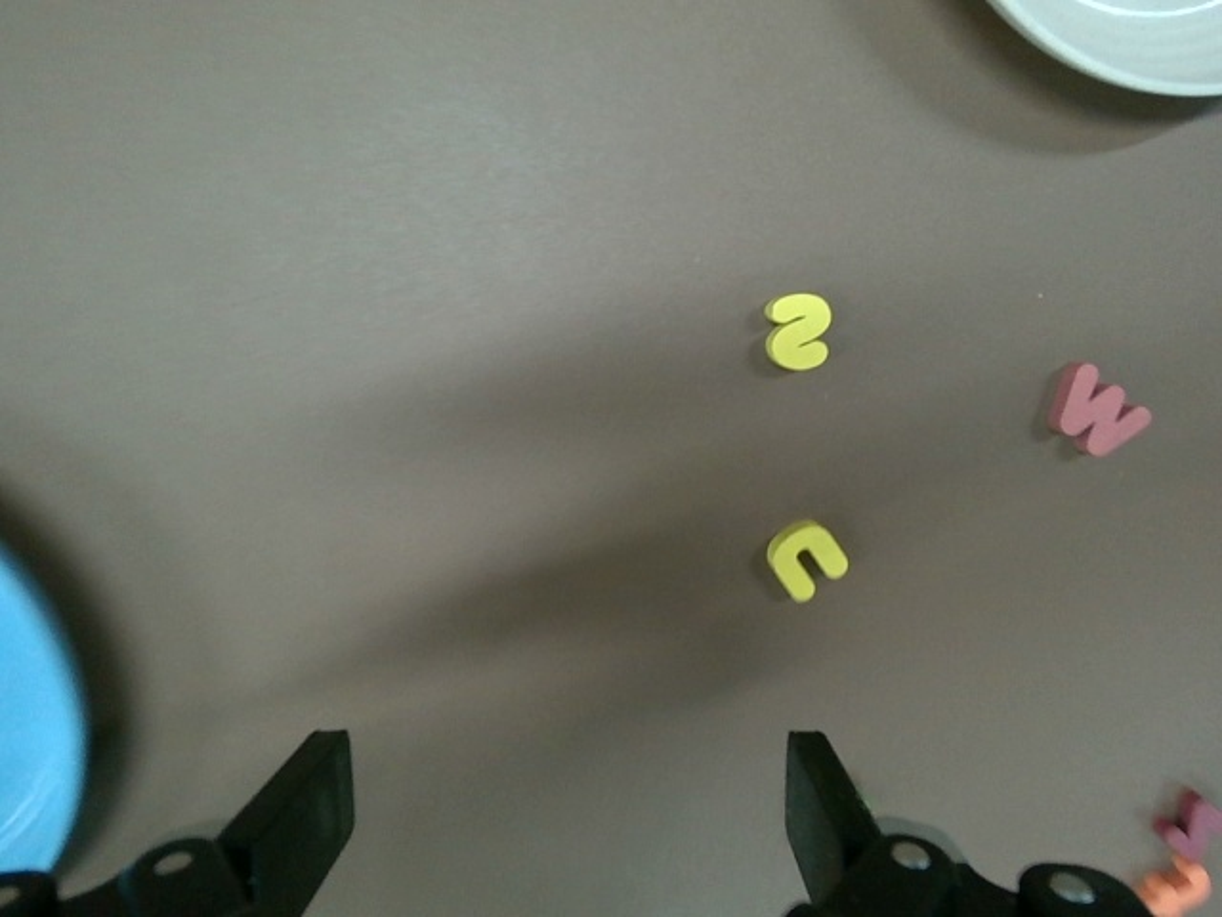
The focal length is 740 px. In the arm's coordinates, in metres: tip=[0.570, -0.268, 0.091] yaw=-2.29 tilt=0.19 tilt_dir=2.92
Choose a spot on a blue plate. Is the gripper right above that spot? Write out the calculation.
Blue plate: at (44, 734)
Spot straight below the gripper: (560, 576)
Gap right in the picture ≈ -0.165 m
Gap up in the picture ≈ -0.037 m
Picture right, in the arm's axes = (cos(yaw), sin(yaw)) = (cos(-2.29), sin(-2.29)) = (-0.659, -0.752)
Picture up, in the arm's axes = (-sin(yaw), cos(yaw)) = (0.752, -0.659)
Move = gap right · picture right + gap up · picture up = -0.165 · (-0.659, -0.752) + (-0.037) · (0.752, -0.659) = (0.081, 0.148) m
Goal = tip + move = (0.570, -0.268) + (0.081, 0.148) = (0.651, -0.120) m
Distance to move = √(0.081² + 0.148²) = 0.169 m
Lined up (within 0.02 m)? 0.169 ≥ 0.02, so no
